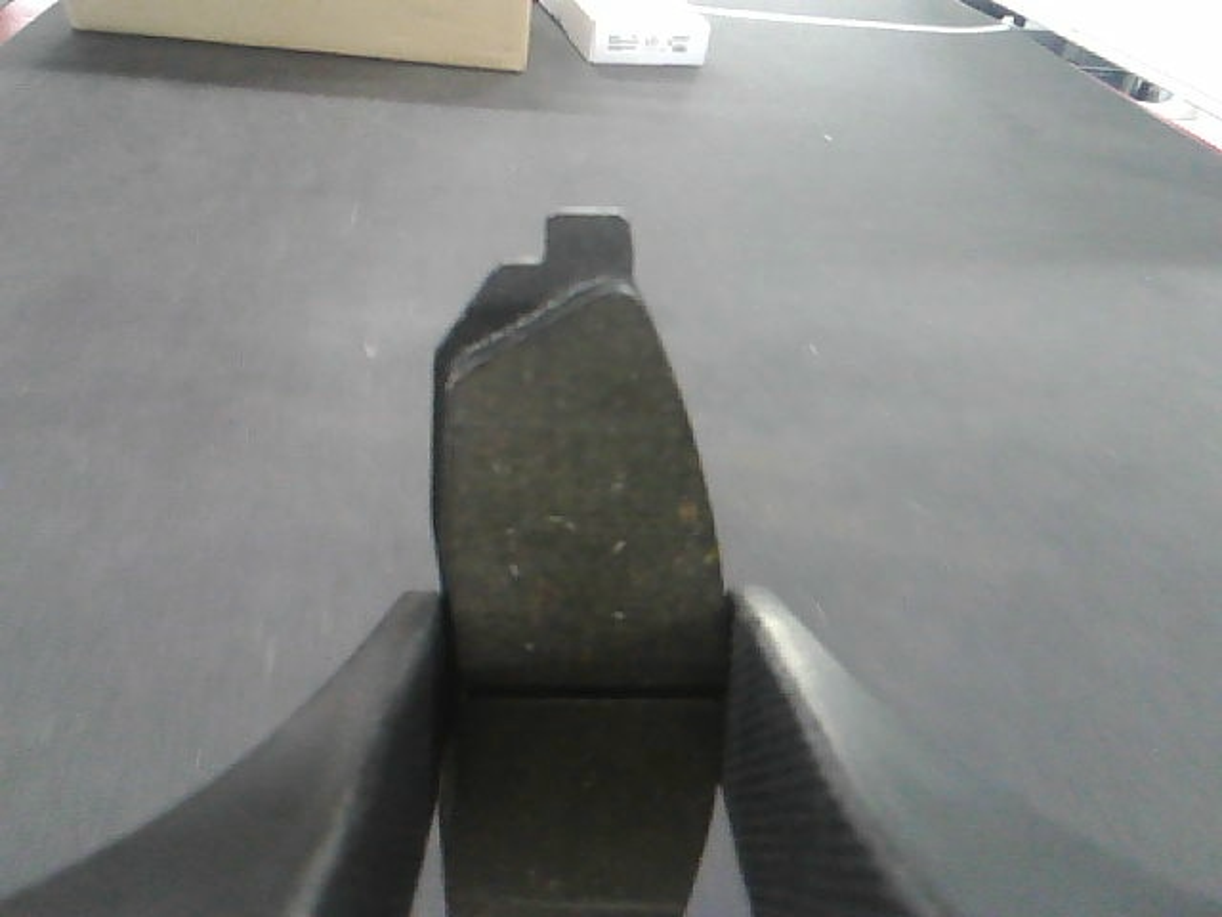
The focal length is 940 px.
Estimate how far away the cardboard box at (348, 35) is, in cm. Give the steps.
True span ≈ 37.9 cm
Opposite edges: (149, 35), (527, 35)
Apparent span = 527 - 149 = 378 px
Distance from the camera = focal length × true span / apparent span = 940 × 37.9 / 378 = 94.2 cm
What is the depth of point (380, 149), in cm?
79.6
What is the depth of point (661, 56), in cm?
107.3
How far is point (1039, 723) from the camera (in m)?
0.385
